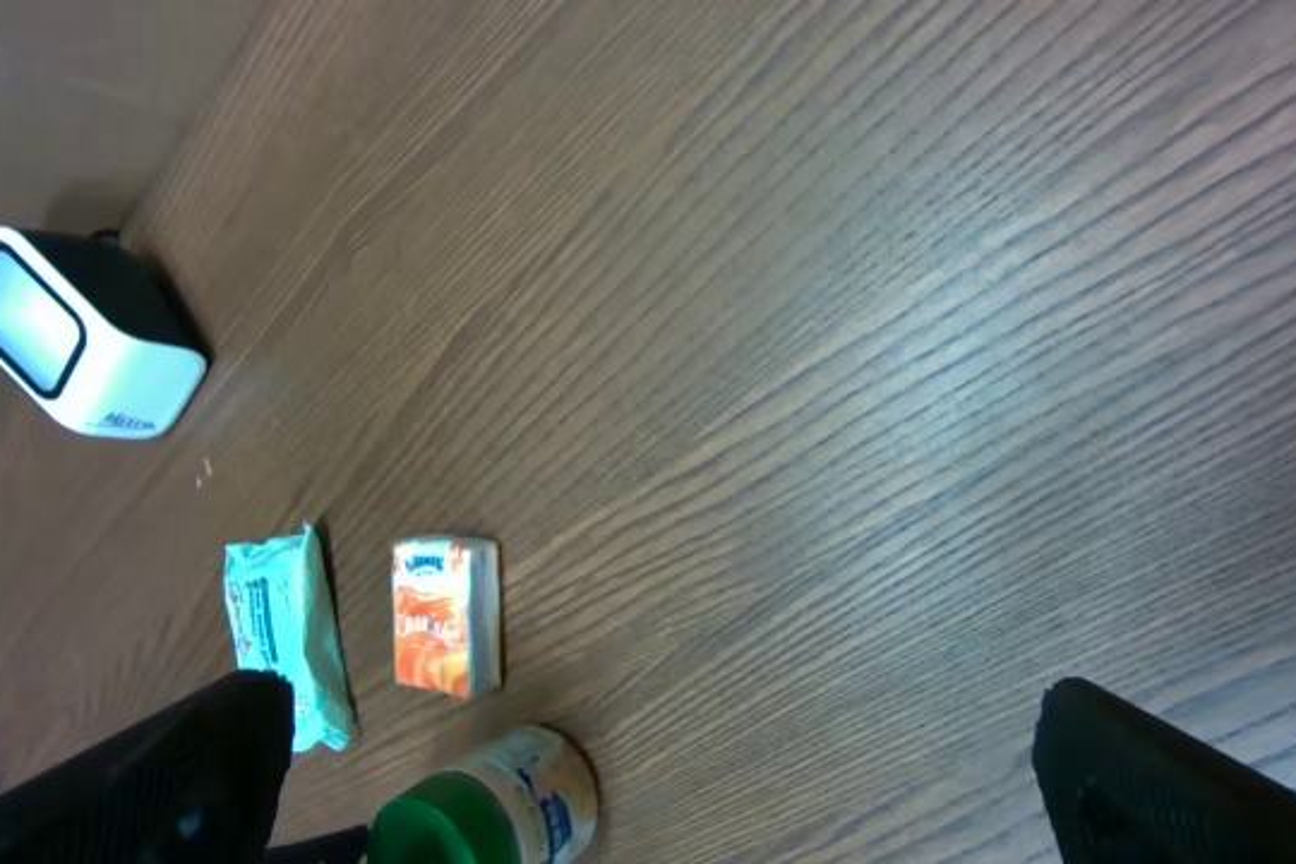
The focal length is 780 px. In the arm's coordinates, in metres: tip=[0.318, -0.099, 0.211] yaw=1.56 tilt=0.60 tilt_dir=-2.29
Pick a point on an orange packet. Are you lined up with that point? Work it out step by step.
Orange packet: at (442, 565)
Going straight down, the gripper lands at: (945, 496)
Offset right in the picture ≈ -0.231 m
Offset up in the picture ≈ -0.046 m
Picture right, in the arm's axes = (cos(yaw), sin(yaw)) = (cos(1.56), sin(1.56)) = (0.011, 1.000)
Picture up, in the arm's axes = (-sin(yaw), cos(yaw)) = (-1.000, 0.011)
Move = offset right × picture right + offset up × picture up = -0.231 × (0.011, 1.000) + (-0.046) × (-1.000, 0.011) = (0.043, -0.232) m
Target = tip + move = (0.318, -0.099) + (0.043, -0.232) = (0.361, -0.331) m
Length of the move = √(0.043² + (-0.232)²) = 0.236 m
Lined up (within 0.02 m)? 0.236 ≥ 0.02, so no
